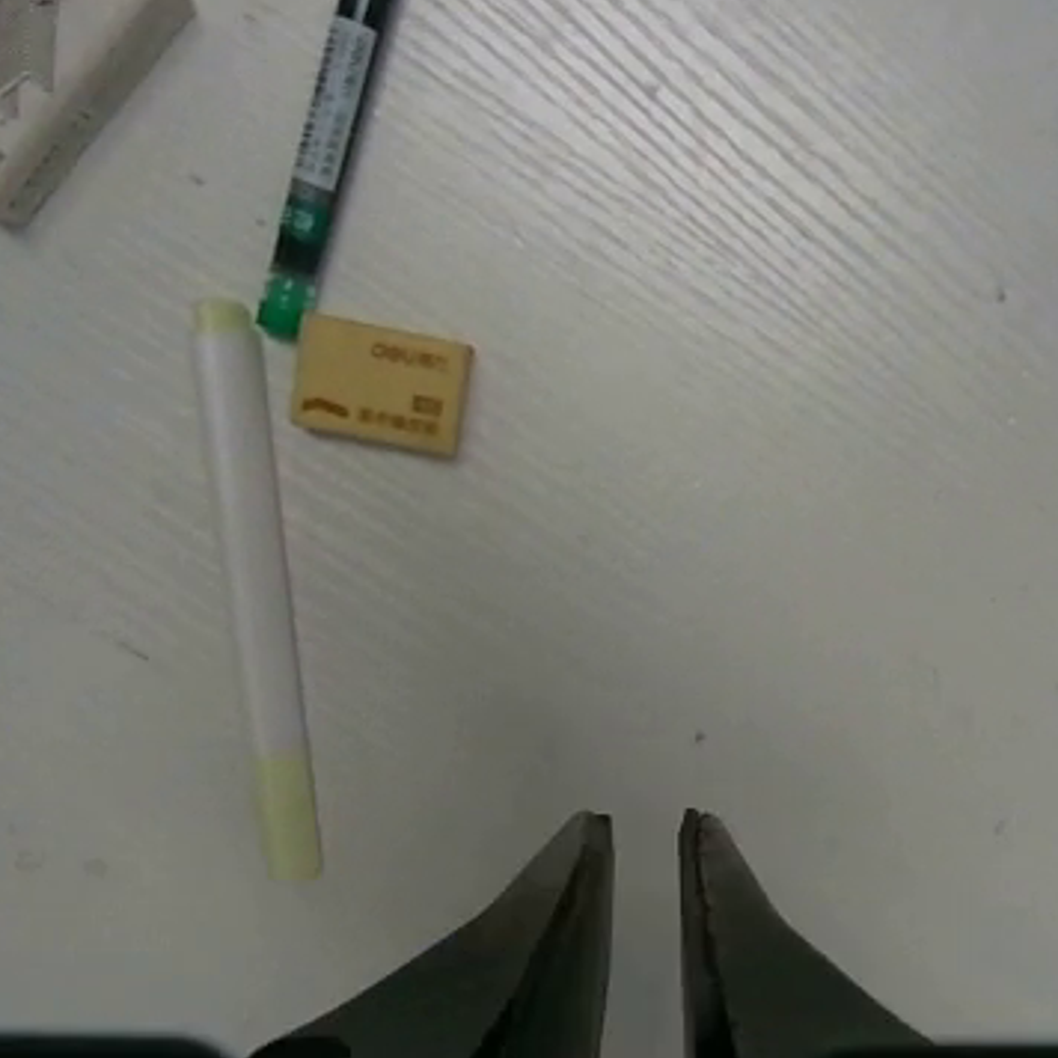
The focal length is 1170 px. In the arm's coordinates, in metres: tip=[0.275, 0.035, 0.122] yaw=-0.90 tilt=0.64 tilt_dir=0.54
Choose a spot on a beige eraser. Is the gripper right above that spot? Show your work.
Beige eraser: pixel (375, 384)
Where the gripper would land: (618, 653)
Error right in the image ≈ -0.047 m
Error up in the image ≈ 0.057 m
Image right, in the arm's axes = (cos(yaw), sin(yaw)) = (cos(-0.90), sin(-0.90)) = (0.622, -0.783)
Image up, in the arm's axes = (-sin(yaw), cos(yaw)) = (0.783, 0.622)
Move = error right × image right + error up × image up = -0.047 × (0.622, -0.783) + 0.057 × (0.783, 0.622) = (0.015, 0.072) m
New position = tip + move = (0.275, 0.035) + (0.015, 0.072) = (0.290, 0.107) m
Distance to move = √(0.015² + 0.072²) = 0.074 m
Lined up (within 0.02 m)? 0.074 ≥ 0.02, so no
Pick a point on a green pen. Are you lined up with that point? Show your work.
Green pen: pixel (334, 96)
Where the gripper would land: (618, 653)
Error right in the image ≈ -0.053 m
Error up in the image ≈ 0.108 m
Image right, in the arm's axes = (cos(yaw), sin(yaw)) = (cos(-0.90), sin(-0.90)) = (0.622, -0.783)
Image up, in the arm's axes = (-sin(yaw), cos(yaw)) = (0.783, 0.622)
Move = error right × image right + error up × image up = -0.053 × (0.622, -0.783) + 0.108 × (0.783, 0.622) = (0.052, 0.109) m
New position = tip + move = (0.275, 0.035) + (0.052, 0.109) = (0.327, 0.144) m
Distance to move = √(0.052² + 0.109²) = 0.121 m
Lined up (within 0.02 m)? 0.121 ≥ 0.02, so no
